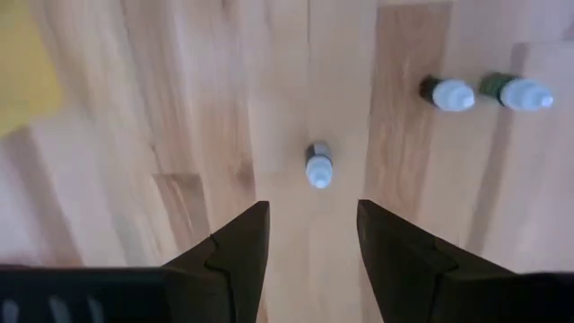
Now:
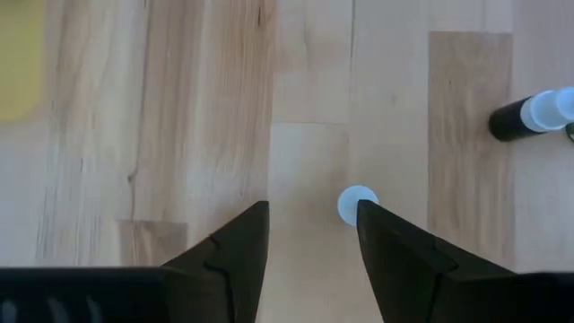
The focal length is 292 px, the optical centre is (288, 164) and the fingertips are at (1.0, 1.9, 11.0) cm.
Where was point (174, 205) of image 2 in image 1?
[187, 159]
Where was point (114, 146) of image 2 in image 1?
[132, 123]
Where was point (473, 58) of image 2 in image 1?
[416, 28]
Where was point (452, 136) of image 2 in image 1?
[390, 97]
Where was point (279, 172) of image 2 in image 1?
[258, 134]
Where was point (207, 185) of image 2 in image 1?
[207, 143]
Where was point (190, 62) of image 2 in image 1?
[170, 46]
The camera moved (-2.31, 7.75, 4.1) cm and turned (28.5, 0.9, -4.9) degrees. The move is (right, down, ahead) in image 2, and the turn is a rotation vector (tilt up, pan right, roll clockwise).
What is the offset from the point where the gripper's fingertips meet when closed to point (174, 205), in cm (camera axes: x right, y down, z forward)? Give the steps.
Same point in image 1: (187, 159)
Lens distortion: small
With the camera's turn undone = (187, 159) rotated by (-28.5, -0.9, 4.9) degrees = (163, 306)
Parallax in y = 306 - 205 = 101 px
Pixels from centre = 306 - 164 = 142 px
Depth = (focal length * move down - pixels from centre * move ahead) / parallax = (292 * 7.75 - 142 * 4.1) / 101 = (2263 - 582.2) / 101 = 1680.8 / 101 = 16.6 cm
Right of the camera = (x - centre x) * depth / focal length = (174 - 288) * 16.6 / 292 = -6.5 cm
Down from the camera = (y - centre y) * depth / focal length = (205 - 164) * 16.6 / 292 = 2.3 cm
Offset = (right, down, depth) - fingertips = (-6.5, 2.3, 16.6) - (1.0, 1.9, 11.0) = (-7.5, 0.4, 5.6) cm
If I closed now, would that point be between the fingertips? no
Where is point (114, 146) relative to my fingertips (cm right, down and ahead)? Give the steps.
Same point in image 1: (132, 123)
Lens distortion: small
With the camera's turn undone = (132, 123) rotated by (-28.5, -0.9, 4.9) degrees = (117, 259)
Parallax in y = 259 - 146 = 113 px
Pixels from centre = 259 - 164 = 95 px
Depth = (focal length * move down - pixels from centre * move ahead) / parallax = (292 * 7.75 - 95 * 4.1) / 113 = (2263 - 389.5) / 113 = 1873.5 / 113 = 16.6 cm
Right of the camera ~ -10.1 cm
Down from the camera ~ -1.0 cm
Offset = (right, down, depth) - fingertips = (-10.1, -1.0, 16.6) - (1.0, 1.9, 11.0) = (-11.1, -2.9, 5.6) cm
If I closed now, would that point be between the fingertips? no
